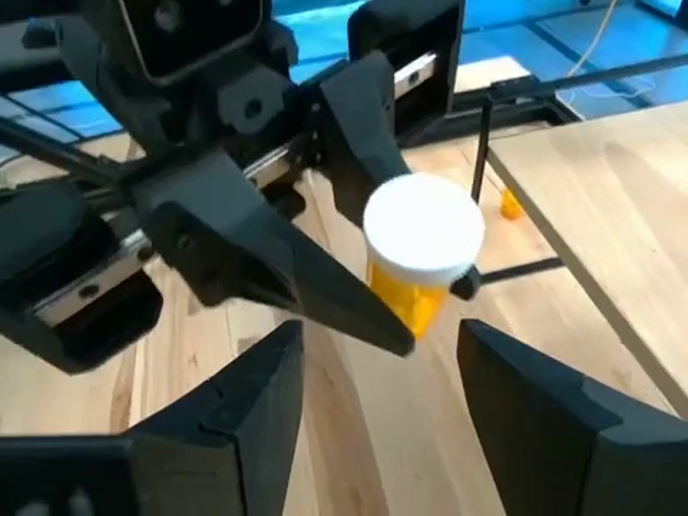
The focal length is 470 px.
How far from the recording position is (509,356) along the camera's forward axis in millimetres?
84

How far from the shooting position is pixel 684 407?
18.1 cm

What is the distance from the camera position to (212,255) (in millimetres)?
140

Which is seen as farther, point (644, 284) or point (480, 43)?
point (480, 43)

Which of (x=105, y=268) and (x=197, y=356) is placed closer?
(x=105, y=268)

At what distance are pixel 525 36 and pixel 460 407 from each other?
2.920 metres

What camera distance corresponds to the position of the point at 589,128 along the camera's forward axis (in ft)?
1.016

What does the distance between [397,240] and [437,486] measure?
0.839ft

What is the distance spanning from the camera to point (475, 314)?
397 mm

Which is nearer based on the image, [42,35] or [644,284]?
[644,284]

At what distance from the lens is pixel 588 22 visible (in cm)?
277.2

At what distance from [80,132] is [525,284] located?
0.660 meters

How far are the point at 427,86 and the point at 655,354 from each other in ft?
0.480

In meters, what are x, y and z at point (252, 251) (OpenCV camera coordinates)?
(-0.026, -0.002, 0.131)

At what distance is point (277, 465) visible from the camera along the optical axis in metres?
0.079

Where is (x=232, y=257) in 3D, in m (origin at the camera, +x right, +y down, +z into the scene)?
(-0.033, 0.000, 0.138)

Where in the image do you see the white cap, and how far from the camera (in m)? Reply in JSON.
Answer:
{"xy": [422, 230], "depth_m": 0.109}

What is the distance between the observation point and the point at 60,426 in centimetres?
36.0
